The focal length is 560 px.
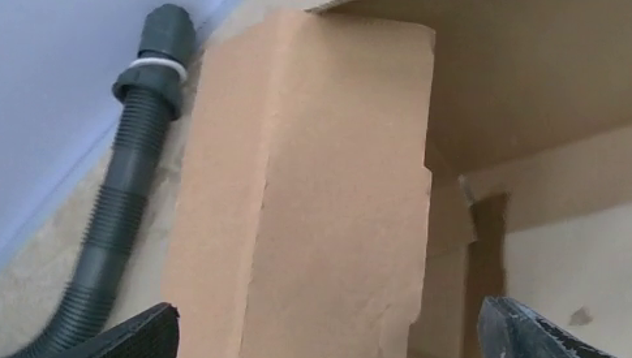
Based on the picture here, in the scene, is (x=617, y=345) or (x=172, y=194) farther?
(x=172, y=194)

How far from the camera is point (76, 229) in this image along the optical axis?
61.3 centimetres

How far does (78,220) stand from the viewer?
24.23 inches

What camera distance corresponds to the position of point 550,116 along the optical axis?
1.216ft

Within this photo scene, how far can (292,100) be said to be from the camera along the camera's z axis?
0.22 metres

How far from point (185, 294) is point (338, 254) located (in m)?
0.07

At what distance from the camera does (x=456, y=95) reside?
31.5 cm

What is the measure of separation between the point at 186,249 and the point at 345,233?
73mm

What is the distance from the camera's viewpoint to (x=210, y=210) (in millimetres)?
230

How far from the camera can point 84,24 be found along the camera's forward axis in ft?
1.89

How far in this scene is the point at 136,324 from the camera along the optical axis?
0.13 metres

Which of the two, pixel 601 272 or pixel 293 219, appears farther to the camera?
pixel 601 272

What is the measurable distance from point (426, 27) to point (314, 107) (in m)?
0.06

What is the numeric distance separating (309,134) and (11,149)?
1.634ft

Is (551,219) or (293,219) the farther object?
(551,219)

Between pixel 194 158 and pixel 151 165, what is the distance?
34.3 centimetres

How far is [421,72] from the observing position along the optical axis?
0.724ft

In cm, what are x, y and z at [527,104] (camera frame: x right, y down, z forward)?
(13.3, -4.7, 34.4)

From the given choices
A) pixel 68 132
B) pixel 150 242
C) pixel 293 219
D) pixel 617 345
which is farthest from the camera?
pixel 68 132

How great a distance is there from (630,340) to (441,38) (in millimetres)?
286

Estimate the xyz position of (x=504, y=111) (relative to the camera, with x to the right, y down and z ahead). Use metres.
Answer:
(0.121, -0.043, 0.351)

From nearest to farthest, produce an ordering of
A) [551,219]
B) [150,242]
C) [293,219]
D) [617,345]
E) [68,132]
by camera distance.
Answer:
[293,219] < [617,345] < [551,219] < [150,242] < [68,132]

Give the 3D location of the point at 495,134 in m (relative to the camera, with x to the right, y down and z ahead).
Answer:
(0.127, -0.031, 0.388)
